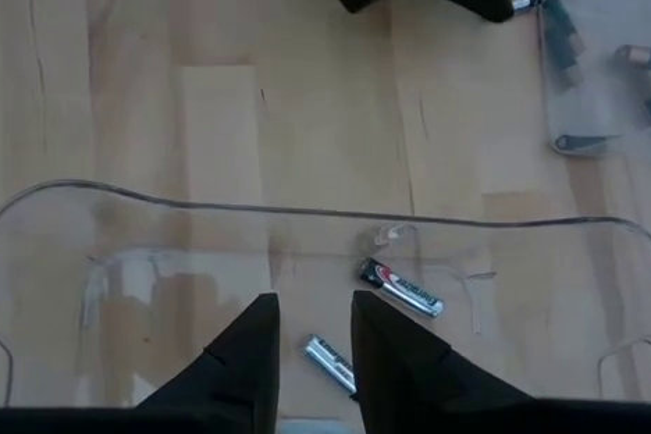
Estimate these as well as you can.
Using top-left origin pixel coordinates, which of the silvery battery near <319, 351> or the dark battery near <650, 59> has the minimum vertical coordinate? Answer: the dark battery
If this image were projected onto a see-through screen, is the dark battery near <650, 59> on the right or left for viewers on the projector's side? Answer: right
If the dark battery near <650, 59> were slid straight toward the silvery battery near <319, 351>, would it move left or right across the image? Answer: left
